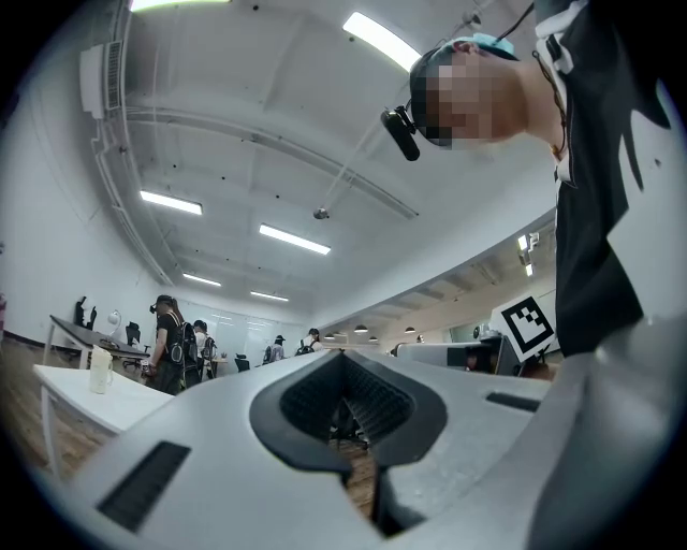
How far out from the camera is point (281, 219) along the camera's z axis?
318.9 cm

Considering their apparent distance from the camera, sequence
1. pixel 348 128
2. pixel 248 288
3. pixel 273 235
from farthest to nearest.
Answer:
pixel 248 288 > pixel 273 235 > pixel 348 128

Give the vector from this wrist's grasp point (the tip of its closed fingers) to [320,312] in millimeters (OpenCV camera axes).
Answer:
(-775, 1287, 5312)

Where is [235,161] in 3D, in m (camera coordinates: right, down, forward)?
(-1.699, -1.766, 1.996)

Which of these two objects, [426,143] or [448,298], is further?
[448,298]

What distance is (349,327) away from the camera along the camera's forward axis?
22.349 feet

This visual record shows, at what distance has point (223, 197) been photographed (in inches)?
100.62

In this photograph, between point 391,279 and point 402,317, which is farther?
point 402,317

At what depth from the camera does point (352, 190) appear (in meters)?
2.597

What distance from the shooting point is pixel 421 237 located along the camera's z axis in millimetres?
2612

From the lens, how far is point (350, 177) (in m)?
2.195

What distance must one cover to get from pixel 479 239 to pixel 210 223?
5146mm

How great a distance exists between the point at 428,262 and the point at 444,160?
1601mm

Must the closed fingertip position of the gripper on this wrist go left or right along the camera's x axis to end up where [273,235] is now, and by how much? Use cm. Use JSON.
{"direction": "left", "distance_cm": 109.0}

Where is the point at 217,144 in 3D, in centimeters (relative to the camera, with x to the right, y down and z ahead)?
(-188.2, -193.1, 167.9)

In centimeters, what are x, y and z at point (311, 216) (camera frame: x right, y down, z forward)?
(-62.5, -114.0, 314.0)

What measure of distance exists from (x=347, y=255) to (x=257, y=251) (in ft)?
8.161

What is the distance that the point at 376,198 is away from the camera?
2.481 m

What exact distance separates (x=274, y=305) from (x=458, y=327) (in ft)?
25.647

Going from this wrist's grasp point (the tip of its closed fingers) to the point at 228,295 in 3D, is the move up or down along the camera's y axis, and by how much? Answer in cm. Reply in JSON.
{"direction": "down", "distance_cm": 76.3}

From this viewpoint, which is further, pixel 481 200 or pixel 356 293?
pixel 356 293

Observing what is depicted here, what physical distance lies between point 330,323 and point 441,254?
3684 millimetres

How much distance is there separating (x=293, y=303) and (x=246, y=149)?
5222 mm

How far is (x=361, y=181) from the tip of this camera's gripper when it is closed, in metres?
2.486

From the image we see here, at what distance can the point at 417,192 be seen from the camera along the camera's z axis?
2423mm

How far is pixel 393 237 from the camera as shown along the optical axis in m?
3.200

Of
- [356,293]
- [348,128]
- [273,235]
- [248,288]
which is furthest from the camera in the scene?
[248,288]
